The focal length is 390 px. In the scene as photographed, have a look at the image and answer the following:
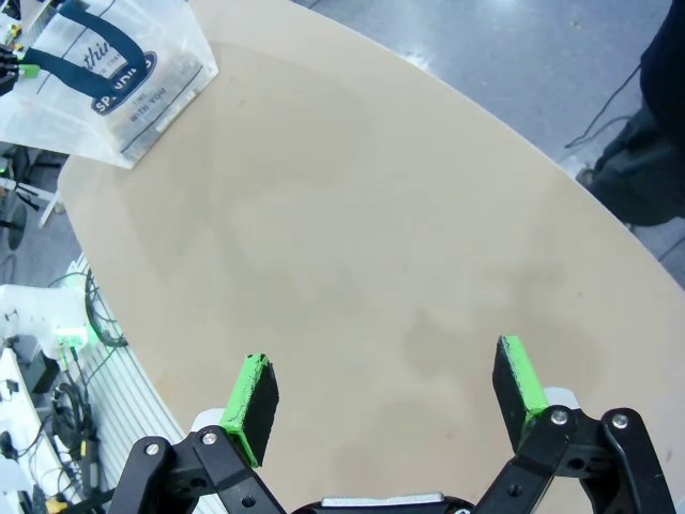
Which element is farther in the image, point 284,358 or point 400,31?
point 400,31

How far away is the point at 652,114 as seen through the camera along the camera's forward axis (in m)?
0.42

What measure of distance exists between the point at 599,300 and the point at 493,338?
0.427 ft

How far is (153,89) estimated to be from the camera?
514 mm

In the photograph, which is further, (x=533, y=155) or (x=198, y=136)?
(x=198, y=136)

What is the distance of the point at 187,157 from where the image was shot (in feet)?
1.86

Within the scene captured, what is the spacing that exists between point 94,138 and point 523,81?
1273mm

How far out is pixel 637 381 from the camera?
1.086ft

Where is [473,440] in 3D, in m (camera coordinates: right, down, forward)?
(0.144, 0.195, 0.383)

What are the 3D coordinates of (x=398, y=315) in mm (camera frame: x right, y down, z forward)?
(62, 57, 431)

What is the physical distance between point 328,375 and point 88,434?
72.9 centimetres

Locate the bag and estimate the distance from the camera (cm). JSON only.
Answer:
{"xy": [119, 75], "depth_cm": 45.4}

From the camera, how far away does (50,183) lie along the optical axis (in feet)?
6.62

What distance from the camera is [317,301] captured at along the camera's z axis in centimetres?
46.3

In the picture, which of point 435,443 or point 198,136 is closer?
point 435,443

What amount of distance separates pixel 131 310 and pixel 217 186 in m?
0.25

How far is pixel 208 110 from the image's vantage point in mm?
569

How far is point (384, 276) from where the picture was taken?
1.449 feet
